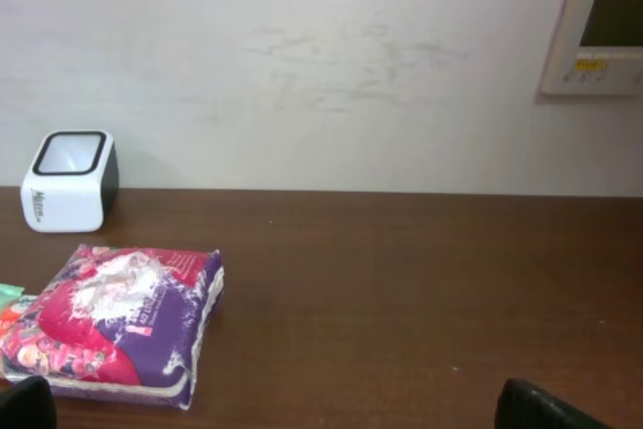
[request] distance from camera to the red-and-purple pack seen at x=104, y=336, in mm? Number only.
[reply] 274
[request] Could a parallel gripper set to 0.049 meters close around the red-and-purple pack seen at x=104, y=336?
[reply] Nope.
